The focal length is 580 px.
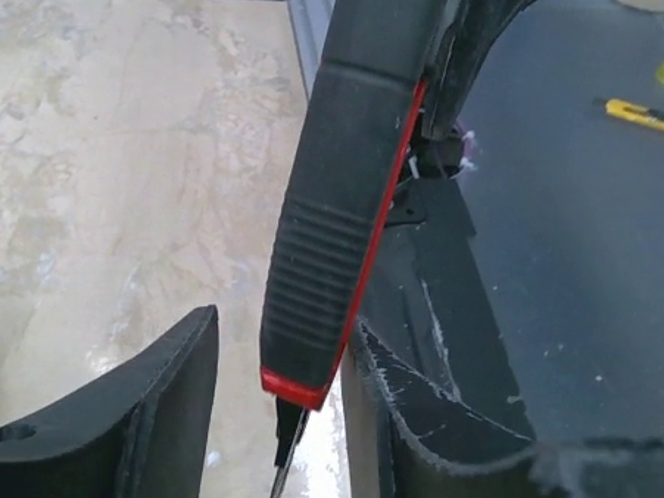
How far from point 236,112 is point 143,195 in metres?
0.134

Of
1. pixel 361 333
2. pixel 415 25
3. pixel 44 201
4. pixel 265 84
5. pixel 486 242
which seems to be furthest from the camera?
pixel 265 84

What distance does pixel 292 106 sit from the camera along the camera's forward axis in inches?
22.40

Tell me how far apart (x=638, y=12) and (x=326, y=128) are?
872mm

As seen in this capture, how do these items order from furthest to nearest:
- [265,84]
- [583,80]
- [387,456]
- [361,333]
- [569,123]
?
[583,80]
[569,123]
[265,84]
[361,333]
[387,456]

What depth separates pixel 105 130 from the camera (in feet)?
1.662

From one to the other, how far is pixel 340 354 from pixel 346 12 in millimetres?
61

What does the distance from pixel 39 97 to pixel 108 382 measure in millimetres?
507

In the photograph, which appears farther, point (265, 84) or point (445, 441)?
point (265, 84)

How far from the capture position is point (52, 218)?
1.454ft

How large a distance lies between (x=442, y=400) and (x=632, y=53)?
780mm

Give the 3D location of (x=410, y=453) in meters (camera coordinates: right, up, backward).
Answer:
(0.009, -0.024, -0.068)

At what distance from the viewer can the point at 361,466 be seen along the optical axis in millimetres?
98

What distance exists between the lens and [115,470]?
65mm

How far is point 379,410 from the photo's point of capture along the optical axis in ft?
0.286

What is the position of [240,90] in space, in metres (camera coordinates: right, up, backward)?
(-0.092, 0.159, -0.569)

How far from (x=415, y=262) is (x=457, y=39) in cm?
36.0

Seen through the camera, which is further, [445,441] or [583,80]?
[583,80]

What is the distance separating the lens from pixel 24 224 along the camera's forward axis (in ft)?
1.427

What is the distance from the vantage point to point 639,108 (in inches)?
25.38

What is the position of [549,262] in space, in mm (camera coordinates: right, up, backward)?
(187, -12, -499)

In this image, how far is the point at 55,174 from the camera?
0.468 meters

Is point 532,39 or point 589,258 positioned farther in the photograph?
point 532,39
